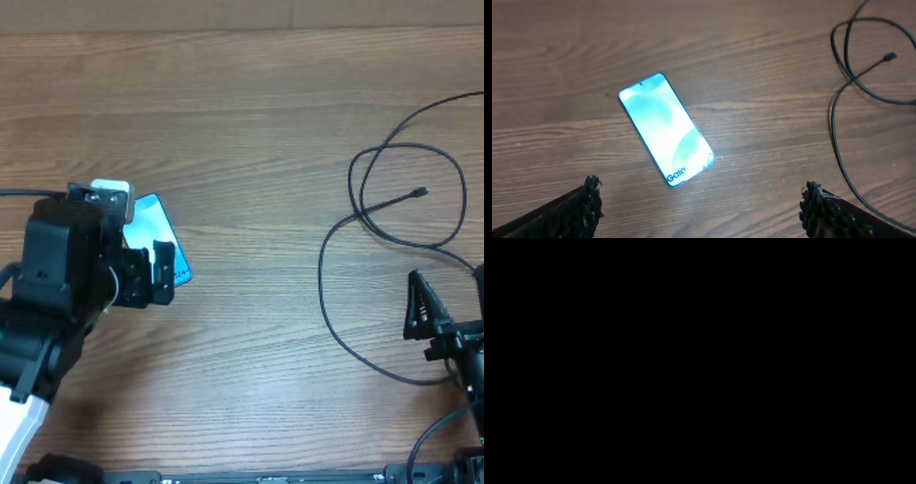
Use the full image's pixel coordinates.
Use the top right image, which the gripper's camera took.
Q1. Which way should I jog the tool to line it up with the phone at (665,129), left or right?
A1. left

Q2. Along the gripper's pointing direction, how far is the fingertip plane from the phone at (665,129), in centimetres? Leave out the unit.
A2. 19.7

